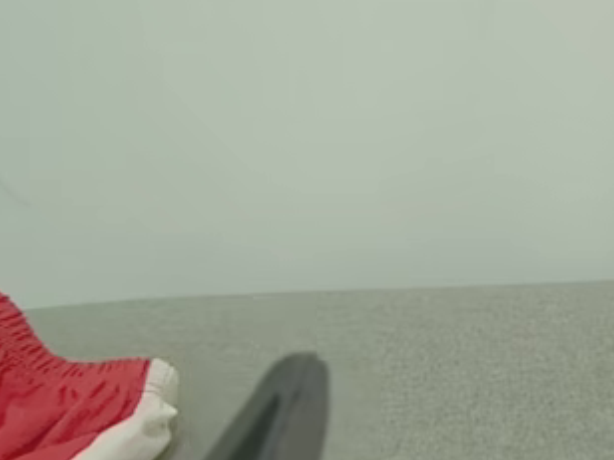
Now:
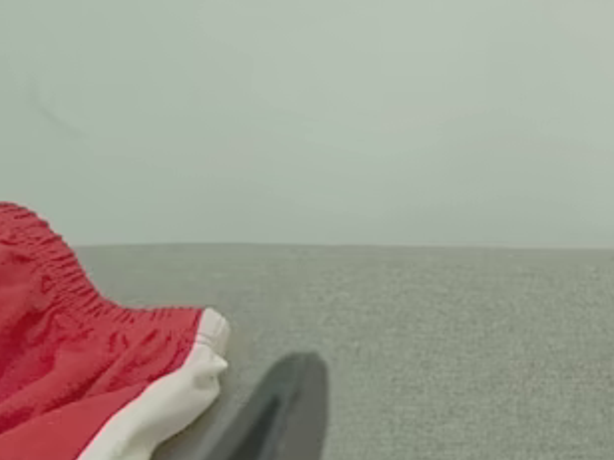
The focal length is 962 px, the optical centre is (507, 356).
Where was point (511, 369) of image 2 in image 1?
[454, 400]
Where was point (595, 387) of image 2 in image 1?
[535, 412]
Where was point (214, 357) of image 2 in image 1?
[163, 405]
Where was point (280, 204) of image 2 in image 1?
[231, 256]
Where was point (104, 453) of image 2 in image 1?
out of view
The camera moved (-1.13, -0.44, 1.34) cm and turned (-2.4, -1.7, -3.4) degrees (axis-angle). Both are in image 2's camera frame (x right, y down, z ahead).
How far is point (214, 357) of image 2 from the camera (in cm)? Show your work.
Same point in image 1: (163, 405)
Lens distortion: small
With the camera's turn undone = (163, 405) rotated by (2.4, 1.7, 3.4) degrees = (194, 345)
Parallax in x = 194 − 214 = -20 px
Pixels from centre = 194 − 507 = -313 px
Depth = (focal length × move right − pixels from centre × move ahead) ÷ parallax = (962 × (-1.13) − (-313) × 1.34) ÷ (-20) = (-1087.06 − (-419.42)) ÷ (-20) = -667.64 ÷ (-20) = 33.4 cm
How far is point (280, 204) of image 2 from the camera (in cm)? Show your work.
Same point in image 1: (231, 256)
Lens distortion: small
With the camera's turn undone = (231, 256) rotated by (2.4, 1.7, 3.4) degrees = (268, 201)
Parallax in x = 268 − 280 = -12 px
Pixels from centre = 268 − 507 = -239 px
Depth = (focal length × move right − pixels from centre × move ahead) ÷ parallax = (962 × (-1.13) − (-239) × 1.34) ÷ (-12) = (-1087.06 − (-320.26)) ÷ (-12) = -766.8 ÷ (-12) = 63.9 cm
